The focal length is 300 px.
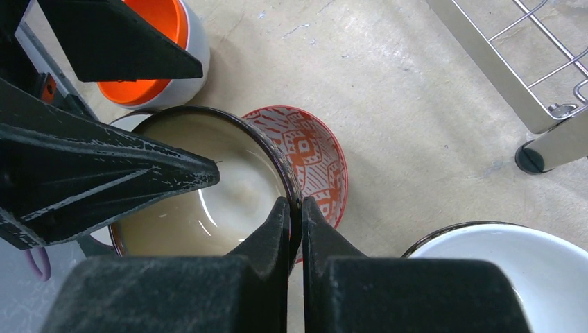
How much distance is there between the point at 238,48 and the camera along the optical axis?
0.317 metres

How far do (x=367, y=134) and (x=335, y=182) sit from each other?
0.052 meters

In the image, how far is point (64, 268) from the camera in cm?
37.1

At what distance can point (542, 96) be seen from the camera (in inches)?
8.23

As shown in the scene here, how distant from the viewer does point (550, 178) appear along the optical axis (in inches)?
7.94

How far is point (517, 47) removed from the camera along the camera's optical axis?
0.219 metres

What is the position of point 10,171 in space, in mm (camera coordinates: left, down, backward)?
(107, 0, -110)

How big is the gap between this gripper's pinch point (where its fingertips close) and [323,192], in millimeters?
102

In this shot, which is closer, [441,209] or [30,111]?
[30,111]

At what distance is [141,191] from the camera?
143 millimetres

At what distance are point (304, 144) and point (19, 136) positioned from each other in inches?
7.35

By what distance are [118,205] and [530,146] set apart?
24.4cm

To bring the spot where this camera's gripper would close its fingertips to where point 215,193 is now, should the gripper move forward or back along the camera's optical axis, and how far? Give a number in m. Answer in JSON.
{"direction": "forward", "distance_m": 0.033}

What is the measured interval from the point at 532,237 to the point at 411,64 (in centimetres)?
16.1

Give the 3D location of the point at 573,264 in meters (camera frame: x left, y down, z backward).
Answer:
(-0.127, 0.043, -0.139)

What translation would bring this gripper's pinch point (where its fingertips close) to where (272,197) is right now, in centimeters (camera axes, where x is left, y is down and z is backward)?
(1.3, -0.1, -1.8)

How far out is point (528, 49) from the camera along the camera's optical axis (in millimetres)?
216

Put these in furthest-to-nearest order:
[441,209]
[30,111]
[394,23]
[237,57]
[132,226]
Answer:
[237,57] → [394,23] → [441,209] → [132,226] → [30,111]

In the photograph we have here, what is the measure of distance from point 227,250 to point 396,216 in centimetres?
13.3

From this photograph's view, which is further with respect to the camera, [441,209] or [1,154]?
[441,209]

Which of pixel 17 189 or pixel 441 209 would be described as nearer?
pixel 17 189

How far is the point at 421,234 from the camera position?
228 millimetres

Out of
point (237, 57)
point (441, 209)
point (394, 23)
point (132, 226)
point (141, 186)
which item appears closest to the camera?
point (141, 186)

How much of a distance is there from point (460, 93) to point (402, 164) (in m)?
0.069

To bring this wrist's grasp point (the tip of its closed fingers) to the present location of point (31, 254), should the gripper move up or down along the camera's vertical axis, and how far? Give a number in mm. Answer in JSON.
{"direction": "down", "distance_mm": 94}

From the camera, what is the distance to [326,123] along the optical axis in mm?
268

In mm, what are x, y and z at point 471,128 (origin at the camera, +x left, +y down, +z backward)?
(-128, -32, -224)
